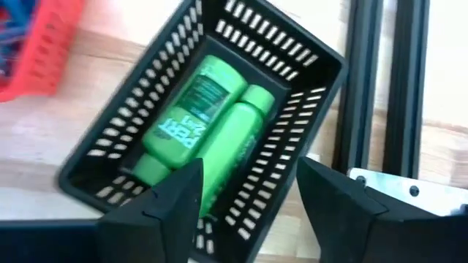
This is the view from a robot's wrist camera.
Prompt: From the tips of the fingers, how far forward along the approach axis is the black frame rail located at column 401, row 82?
Response: ~124 millimetres

Prompt: How far away is the black basket located at column 110, row 158 from the hand's fingertips?
Response: ~95 millimetres

Prompt: Aligning with the black frame rail located at column 401, row 82. Lateral correction? Vertical correction?
Response: Right: 145 millimetres, up: 21 millimetres

